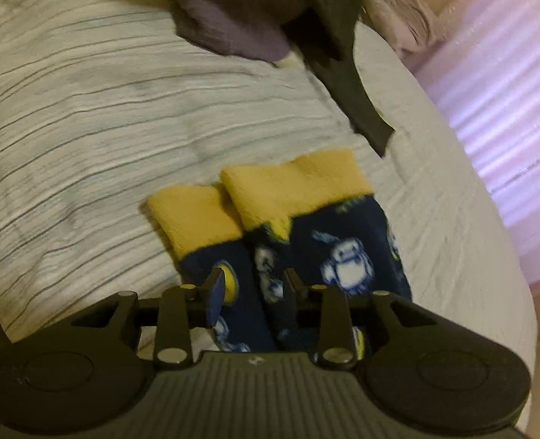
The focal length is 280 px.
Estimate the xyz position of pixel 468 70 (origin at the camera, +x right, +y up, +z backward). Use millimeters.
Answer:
(1250, 901, -1262)

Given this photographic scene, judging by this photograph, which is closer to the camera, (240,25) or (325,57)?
(240,25)

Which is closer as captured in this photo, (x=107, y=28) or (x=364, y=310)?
(x=364, y=310)

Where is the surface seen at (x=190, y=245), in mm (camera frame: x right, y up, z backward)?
(-58, -19, -204)

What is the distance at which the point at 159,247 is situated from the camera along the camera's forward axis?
197 millimetres

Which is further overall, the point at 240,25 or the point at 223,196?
the point at 240,25

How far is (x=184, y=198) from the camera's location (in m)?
0.215

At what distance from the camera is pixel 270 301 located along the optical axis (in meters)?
0.209

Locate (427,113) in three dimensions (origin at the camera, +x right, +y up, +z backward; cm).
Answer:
(59.5, 38.9, -89.9)

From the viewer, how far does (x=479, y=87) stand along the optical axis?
1.265m

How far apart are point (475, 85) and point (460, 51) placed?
0.744 feet

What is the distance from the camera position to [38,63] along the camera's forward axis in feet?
0.549

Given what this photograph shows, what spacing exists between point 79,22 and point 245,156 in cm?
24.1

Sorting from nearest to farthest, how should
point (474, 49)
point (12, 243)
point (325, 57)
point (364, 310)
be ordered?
1. point (364, 310)
2. point (12, 243)
3. point (325, 57)
4. point (474, 49)

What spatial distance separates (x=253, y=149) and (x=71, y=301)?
226mm

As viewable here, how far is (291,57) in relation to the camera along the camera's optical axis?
1.317ft

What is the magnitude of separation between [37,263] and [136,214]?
0.276 feet

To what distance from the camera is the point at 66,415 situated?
0.035m

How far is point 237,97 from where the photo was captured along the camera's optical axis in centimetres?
30.5

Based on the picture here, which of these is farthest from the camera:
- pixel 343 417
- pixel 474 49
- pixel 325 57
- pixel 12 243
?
pixel 474 49

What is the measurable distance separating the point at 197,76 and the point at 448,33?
72.46 inches

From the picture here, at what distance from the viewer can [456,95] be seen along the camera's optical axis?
4.566 feet

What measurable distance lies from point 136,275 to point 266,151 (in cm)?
19.1
